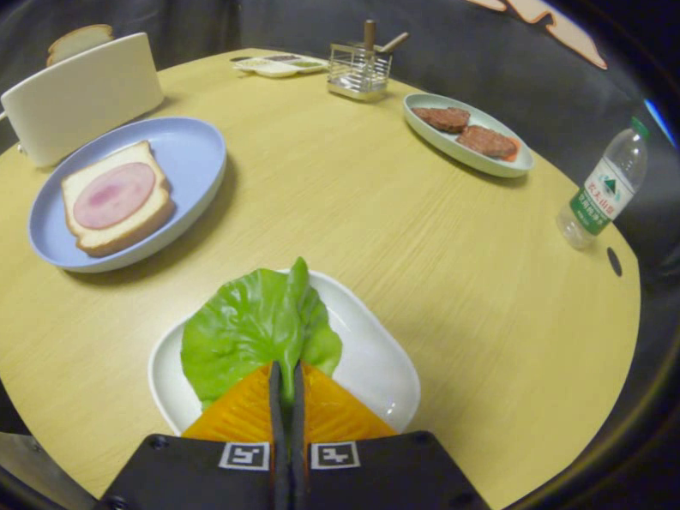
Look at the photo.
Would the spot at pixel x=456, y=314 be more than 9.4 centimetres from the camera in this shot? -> yes
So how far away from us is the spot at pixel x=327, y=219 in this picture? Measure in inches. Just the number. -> 9.5
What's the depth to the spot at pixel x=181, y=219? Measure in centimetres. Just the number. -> 17.2
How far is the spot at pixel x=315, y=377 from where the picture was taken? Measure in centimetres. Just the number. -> 12.3
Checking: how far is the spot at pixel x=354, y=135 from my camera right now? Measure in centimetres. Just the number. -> 32.4
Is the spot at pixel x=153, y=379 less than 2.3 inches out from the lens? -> no
